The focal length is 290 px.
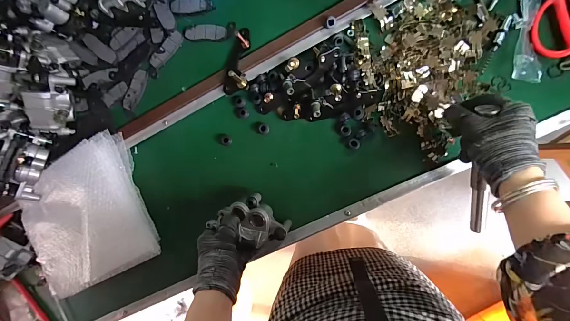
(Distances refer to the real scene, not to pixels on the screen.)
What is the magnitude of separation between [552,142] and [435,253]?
1.764 feet

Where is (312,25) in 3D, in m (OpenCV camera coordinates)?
(0.044, -0.214, 0.463)

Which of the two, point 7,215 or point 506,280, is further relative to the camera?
point 7,215

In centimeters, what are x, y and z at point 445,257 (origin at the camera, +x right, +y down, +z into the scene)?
(61.3, 37.1, 110.8)

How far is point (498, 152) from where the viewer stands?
0.999ft

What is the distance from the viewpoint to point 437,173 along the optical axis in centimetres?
43.2

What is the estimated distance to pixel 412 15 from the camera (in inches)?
17.07

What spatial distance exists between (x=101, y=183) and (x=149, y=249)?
0.129 meters

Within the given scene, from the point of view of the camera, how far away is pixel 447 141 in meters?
0.428

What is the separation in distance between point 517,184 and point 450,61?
0.213 metres

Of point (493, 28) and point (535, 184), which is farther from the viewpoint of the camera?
point (493, 28)

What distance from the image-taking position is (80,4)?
473 mm

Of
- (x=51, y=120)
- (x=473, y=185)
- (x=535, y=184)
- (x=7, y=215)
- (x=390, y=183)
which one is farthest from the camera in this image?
(x=7, y=215)

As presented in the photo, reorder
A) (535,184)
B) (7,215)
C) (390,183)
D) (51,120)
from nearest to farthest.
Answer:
(535,184), (390,183), (51,120), (7,215)

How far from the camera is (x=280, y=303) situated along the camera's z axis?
566 millimetres

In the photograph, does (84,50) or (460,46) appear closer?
(460,46)

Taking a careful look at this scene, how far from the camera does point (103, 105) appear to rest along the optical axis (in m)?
0.525

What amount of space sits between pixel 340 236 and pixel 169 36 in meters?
0.744

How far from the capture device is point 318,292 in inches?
20.98

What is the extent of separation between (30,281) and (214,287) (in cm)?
44.9

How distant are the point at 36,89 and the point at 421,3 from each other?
2.017 ft

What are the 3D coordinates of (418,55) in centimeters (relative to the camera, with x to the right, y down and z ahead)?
(19.9, -15.7, 43.3)

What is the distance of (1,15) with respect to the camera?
0.461m
